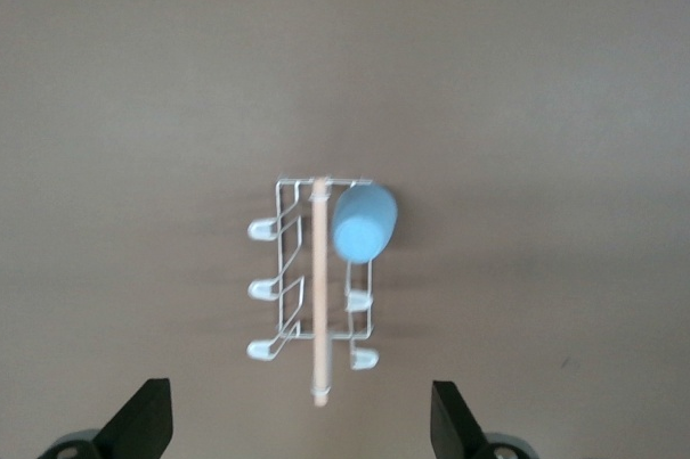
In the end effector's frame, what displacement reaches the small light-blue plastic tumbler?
Right by 5 cm, then up by 6 cm, then forward by 30 cm.

